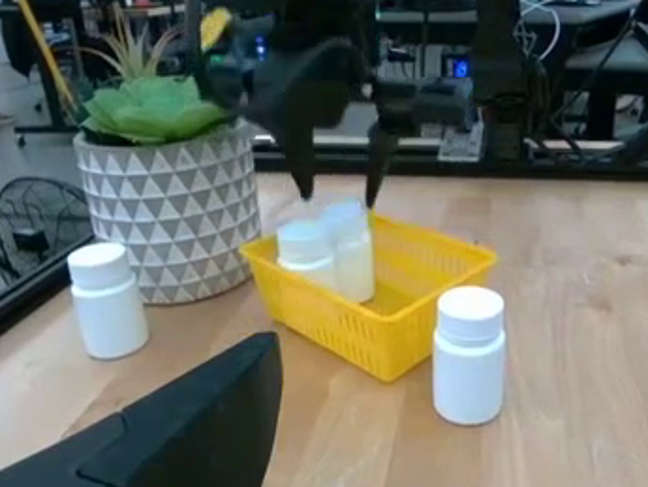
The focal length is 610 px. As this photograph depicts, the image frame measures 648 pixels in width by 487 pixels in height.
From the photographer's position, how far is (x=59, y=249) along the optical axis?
184.4 cm

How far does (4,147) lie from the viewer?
4.061 metres

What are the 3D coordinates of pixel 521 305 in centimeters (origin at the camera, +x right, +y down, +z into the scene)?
(15.0, 4.7, 44.6)

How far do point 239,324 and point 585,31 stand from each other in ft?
3.505

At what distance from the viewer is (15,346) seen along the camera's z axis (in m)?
0.459

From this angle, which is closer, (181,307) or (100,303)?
(100,303)

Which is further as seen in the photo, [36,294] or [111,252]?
[36,294]

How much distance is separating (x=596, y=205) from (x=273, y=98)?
0.428 m

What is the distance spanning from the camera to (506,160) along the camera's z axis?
28.59 inches

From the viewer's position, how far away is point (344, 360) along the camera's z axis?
40.3 cm

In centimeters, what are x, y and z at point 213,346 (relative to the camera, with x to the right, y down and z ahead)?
(-7.4, 7.1, 43.5)

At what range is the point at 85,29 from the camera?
3.945 meters

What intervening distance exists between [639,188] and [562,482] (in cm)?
48.2

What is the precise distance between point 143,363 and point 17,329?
12.1 cm

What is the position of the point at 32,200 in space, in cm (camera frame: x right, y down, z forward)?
(-80.0, -12.1, 182.0)

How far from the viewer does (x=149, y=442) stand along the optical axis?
7.0cm

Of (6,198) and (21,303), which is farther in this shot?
(6,198)

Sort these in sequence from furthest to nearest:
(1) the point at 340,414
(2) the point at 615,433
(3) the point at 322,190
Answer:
1. (3) the point at 322,190
2. (1) the point at 340,414
3. (2) the point at 615,433

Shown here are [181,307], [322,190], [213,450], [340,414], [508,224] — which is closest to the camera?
[213,450]

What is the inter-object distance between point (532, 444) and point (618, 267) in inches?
9.57

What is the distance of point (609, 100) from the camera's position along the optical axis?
1.208m

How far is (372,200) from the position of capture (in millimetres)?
459

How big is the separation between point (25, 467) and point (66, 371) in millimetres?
389
